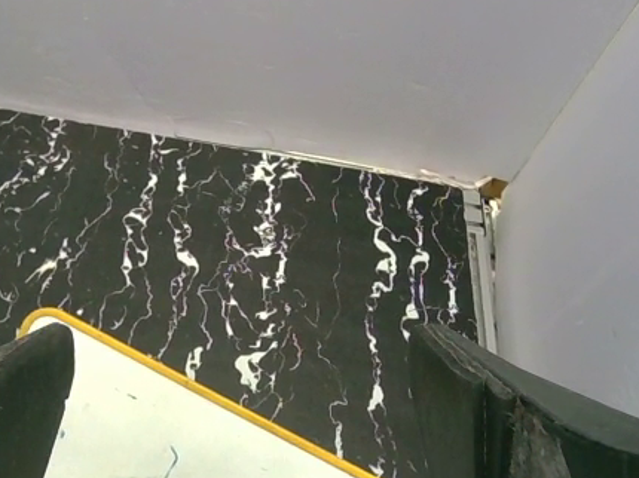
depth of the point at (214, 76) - 66.9 centimeters
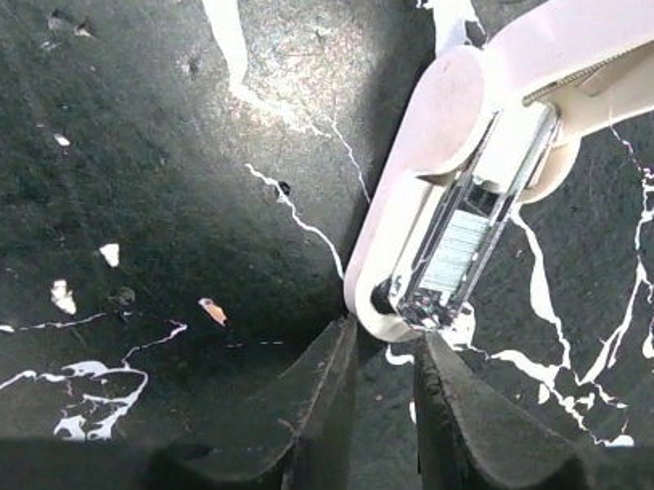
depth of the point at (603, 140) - 16.0 centimeters
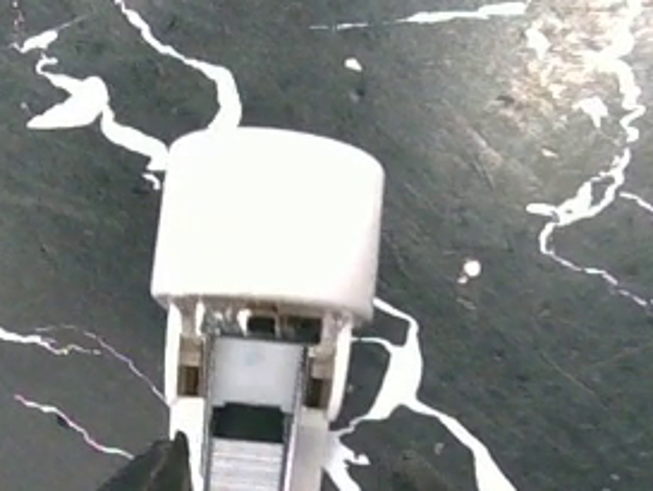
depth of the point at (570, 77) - 15.1 centimeters
